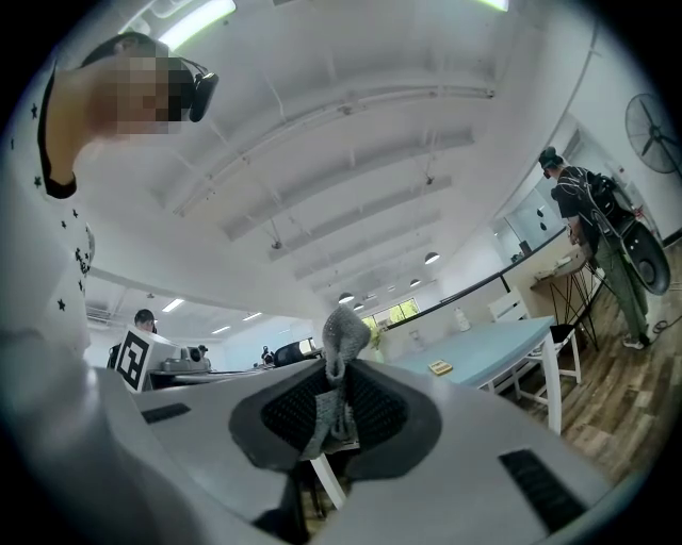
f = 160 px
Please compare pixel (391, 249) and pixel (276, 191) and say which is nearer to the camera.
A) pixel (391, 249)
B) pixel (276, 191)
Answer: B) pixel (276, 191)
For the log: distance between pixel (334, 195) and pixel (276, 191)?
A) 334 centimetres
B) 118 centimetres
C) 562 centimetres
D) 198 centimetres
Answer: B) 118 centimetres
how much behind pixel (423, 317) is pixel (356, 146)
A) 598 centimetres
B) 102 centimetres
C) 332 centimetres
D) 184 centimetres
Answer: B) 102 centimetres
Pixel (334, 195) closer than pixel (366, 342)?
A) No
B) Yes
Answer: A) No
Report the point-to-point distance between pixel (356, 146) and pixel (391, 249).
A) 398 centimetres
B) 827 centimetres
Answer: A) 398 centimetres
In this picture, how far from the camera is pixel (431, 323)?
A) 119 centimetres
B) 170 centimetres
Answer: A) 119 centimetres
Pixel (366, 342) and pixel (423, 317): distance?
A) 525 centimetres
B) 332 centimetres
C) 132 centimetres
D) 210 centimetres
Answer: C) 132 centimetres
